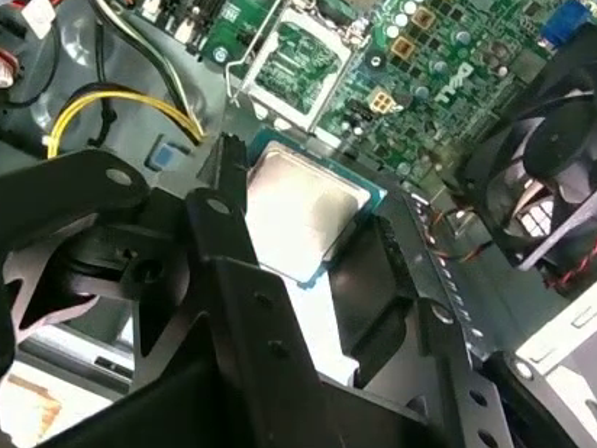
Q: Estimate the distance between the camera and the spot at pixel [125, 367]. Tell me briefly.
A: About 24.1cm.
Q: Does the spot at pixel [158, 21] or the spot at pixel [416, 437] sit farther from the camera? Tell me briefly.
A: The spot at pixel [158, 21], it's more distant.
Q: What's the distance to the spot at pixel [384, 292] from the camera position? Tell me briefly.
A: The spot at pixel [384, 292] sits about 13.1cm away.
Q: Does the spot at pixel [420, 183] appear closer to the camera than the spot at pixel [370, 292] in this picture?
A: Nope.
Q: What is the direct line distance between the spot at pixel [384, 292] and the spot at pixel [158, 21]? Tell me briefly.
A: I'd say 22.6cm.
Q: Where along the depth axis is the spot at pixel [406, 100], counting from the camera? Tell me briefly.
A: It's about 34.1cm away.
